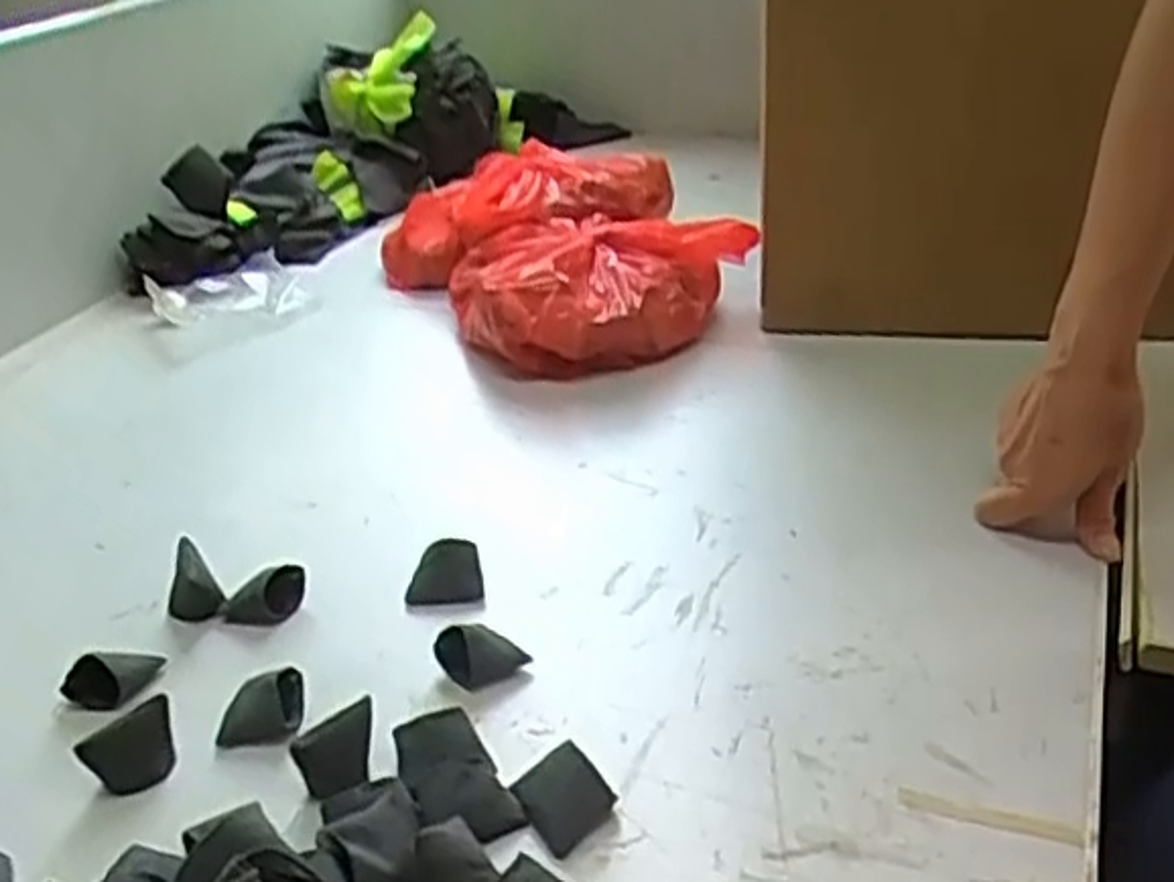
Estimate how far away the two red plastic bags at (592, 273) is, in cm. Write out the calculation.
Endpoints: (381, 247), (756, 247)
Actual size ~ 31.9 cm
Size in the image = 756 - 381 = 375 px
Focal length ~ 1180 px
Depth = focal length * actual size / size in the image = 1180 * 31.9 / 375 = 100.4 cm
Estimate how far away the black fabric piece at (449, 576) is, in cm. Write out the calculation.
Endpoints: (406, 590), (484, 590)
Actual size ~ 4.4 cm
Size in the image = 484 - 406 = 78 px
Depth = focal length * actual size / size in the image = 1180 * 4.4 / 78 = 66.6 cm
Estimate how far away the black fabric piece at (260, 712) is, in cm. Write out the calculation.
Endpoints: (223, 715), (304, 715)
Actual size ~ 4.0 cm
Size in the image = 304 - 223 = 81 px
Depth = focal length * actual size / size in the image = 1180 * 4.0 / 81 = 58.3 cm
